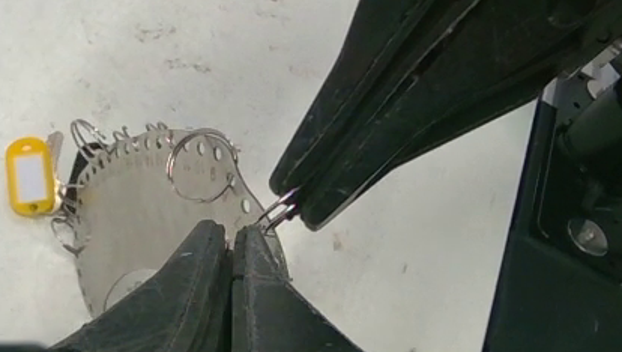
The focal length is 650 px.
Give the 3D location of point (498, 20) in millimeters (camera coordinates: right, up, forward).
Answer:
(36, 31, 130)

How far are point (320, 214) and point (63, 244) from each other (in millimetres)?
193

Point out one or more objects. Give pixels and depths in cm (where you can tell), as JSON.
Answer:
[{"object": "silvery metal keyring", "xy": [138, 208]}, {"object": "yellow tag", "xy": [27, 175], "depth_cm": 31.7}, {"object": "small split ring", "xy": [202, 161]}]

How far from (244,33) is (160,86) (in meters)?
0.09

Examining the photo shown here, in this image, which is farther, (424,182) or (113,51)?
(424,182)

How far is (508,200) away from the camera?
453 millimetres

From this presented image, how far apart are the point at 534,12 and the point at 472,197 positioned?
323 mm

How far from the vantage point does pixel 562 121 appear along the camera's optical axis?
0.51 m

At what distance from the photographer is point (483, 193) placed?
44.7 centimetres

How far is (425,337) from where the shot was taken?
0.36 m

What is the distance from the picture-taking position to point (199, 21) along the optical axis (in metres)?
0.44

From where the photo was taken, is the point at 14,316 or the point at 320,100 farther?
the point at 14,316

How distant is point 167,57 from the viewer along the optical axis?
409 millimetres

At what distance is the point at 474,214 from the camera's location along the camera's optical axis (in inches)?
17.03

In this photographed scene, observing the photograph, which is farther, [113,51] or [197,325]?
[113,51]

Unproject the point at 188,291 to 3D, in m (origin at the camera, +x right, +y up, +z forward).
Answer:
(-0.019, -0.018, 0.099)

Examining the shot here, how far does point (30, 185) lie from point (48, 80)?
78mm

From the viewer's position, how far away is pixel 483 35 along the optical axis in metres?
0.13
